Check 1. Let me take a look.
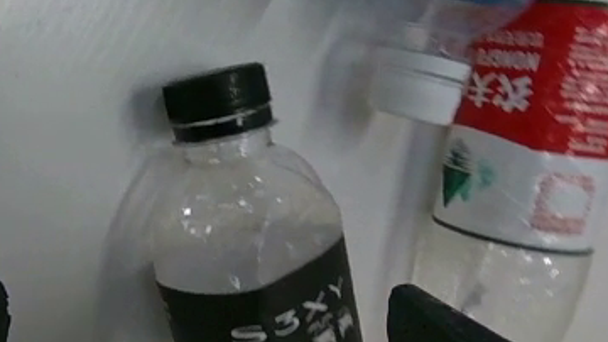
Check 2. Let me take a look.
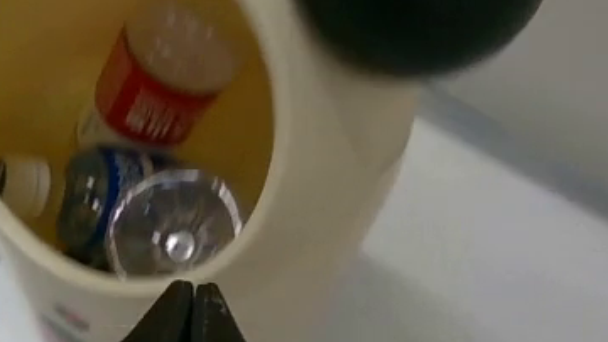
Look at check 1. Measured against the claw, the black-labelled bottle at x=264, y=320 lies right.
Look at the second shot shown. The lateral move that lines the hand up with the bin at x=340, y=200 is 48 millimetres to the right.
